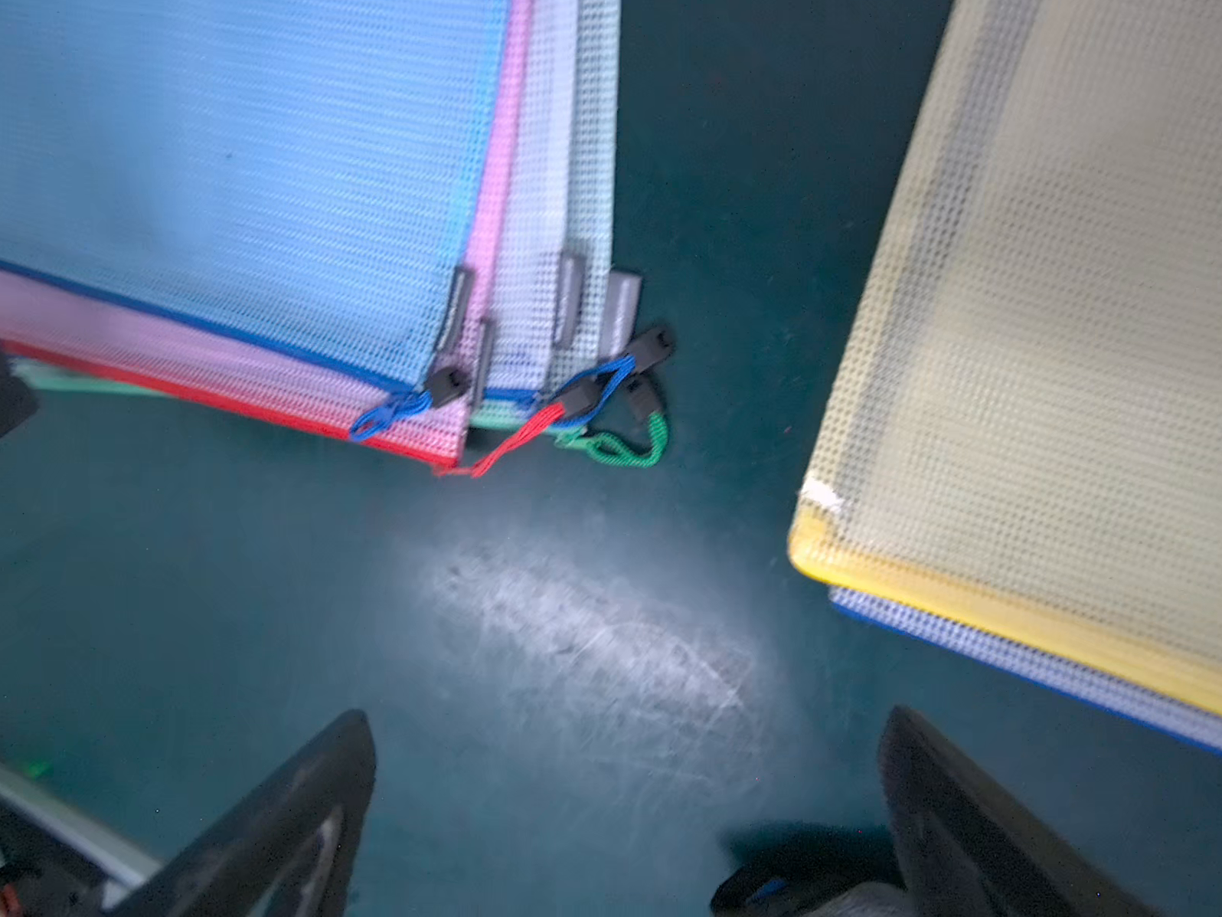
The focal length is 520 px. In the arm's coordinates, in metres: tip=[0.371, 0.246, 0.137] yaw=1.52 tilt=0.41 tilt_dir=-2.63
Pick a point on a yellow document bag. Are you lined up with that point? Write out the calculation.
Yellow document bag: at (1102, 355)
Going straight down, the gripper lands at: (689, 547)
Offset right in the image ≈ 0.137 m
Offset up in the image ≈ 0.074 m
Image right, in the arm's axes = (cos(yaw), sin(yaw)) = (cos(1.52), sin(1.52)) = (0.051, 0.999)
Image up, in the arm's axes = (-sin(yaw), cos(yaw)) = (-0.999, 0.051)
Move = offset right × image right + offset up × image up = 0.137 × (0.051, 0.999) + 0.074 × (-0.999, 0.051) = (-0.067, 0.141) m
New position = tip + move = (0.371, 0.246) + (-0.067, 0.141) = (0.304, 0.387) m
Distance to move = √((-0.067)² + 0.141²) = 0.156 m
Lined up (within 0.02 m)? 0.156 ≥ 0.02, so no
